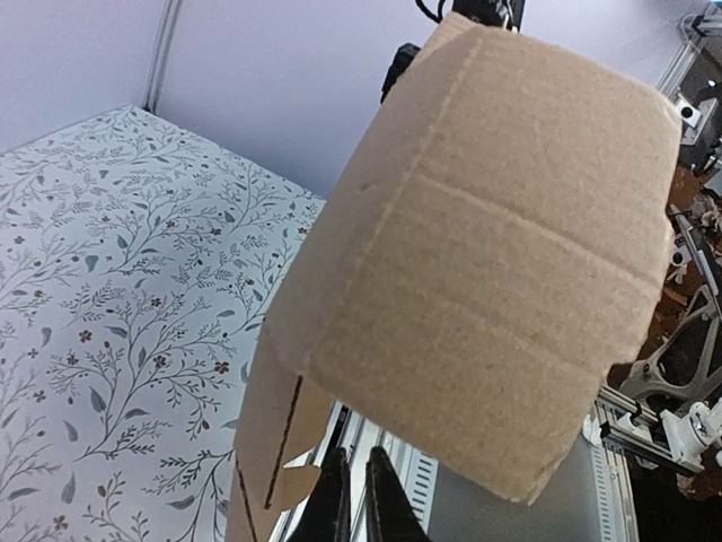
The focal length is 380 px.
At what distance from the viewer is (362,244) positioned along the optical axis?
2.75 inches

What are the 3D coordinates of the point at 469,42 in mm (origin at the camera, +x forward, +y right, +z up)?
(72, 24, 48)

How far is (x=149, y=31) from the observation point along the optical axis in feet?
2.27

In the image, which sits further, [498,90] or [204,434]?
[204,434]

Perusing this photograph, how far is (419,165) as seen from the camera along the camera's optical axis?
0.07 m

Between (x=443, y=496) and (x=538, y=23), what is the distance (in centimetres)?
79.3

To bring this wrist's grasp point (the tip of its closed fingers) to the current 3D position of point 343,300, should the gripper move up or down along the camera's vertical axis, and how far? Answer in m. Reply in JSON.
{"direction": "up", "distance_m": 0.046}

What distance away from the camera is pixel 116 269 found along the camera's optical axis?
449 mm

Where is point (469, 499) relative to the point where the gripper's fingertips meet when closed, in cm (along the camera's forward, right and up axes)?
(31.9, 14.2, -24.4)

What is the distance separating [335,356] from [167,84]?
1.00 meters

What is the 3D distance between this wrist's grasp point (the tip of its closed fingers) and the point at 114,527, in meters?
0.32

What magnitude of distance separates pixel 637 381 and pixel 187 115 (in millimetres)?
1938

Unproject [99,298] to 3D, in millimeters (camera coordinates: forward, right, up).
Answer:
(404, -320, -42)

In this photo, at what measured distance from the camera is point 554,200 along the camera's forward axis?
60mm

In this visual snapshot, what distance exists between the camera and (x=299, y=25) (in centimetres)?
68.1

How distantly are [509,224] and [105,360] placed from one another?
17.20 inches

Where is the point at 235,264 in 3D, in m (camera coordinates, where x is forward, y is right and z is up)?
(0.556, -0.183, 0.001)

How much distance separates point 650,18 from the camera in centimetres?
48.8

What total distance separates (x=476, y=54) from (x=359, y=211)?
42 millimetres

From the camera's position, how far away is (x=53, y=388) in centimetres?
30.0

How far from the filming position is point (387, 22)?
0.64 m

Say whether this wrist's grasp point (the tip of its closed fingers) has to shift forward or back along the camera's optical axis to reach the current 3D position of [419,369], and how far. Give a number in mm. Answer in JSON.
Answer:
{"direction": "back", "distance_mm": 30}

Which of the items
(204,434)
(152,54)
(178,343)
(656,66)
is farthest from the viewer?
(152,54)

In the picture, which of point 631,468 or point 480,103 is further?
point 631,468

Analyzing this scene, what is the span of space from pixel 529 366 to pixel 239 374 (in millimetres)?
419

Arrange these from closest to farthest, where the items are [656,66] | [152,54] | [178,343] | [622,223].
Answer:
[622,223], [178,343], [656,66], [152,54]
